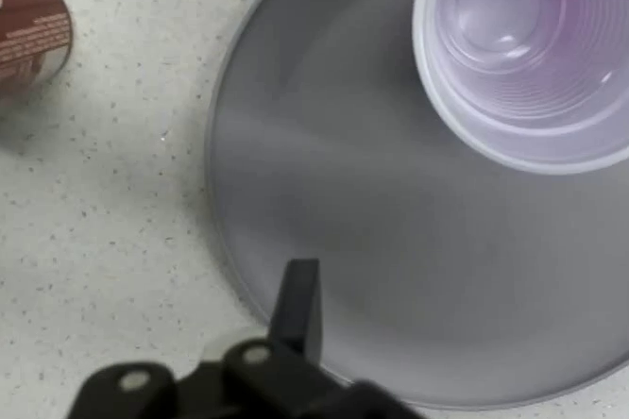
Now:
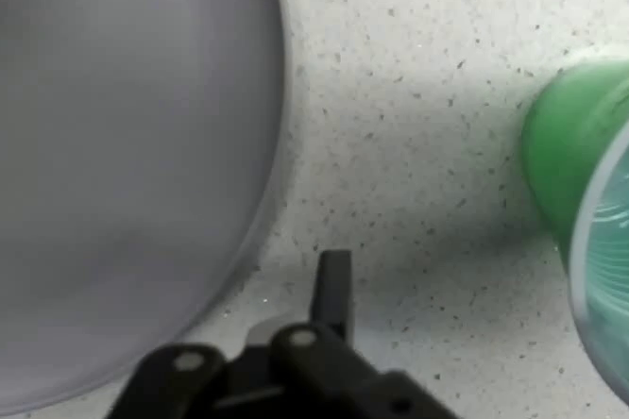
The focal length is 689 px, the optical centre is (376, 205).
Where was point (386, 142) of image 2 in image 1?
out of view
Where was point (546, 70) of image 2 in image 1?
out of view
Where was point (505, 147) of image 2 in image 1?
out of view
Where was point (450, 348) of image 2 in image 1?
out of view
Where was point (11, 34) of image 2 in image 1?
hidden
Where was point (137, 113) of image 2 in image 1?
[623, 220]
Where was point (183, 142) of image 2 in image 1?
out of view
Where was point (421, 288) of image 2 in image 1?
out of view
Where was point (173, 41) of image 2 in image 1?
out of view
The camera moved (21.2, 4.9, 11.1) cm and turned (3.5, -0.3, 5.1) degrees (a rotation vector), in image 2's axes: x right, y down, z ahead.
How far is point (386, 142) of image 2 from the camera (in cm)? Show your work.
Match in image 1: out of view, so can't triangulate
Depth ≈ 24.9 cm
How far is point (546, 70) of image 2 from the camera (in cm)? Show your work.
Match in image 1: out of view, so can't triangulate
Depth ≈ 24.4 cm
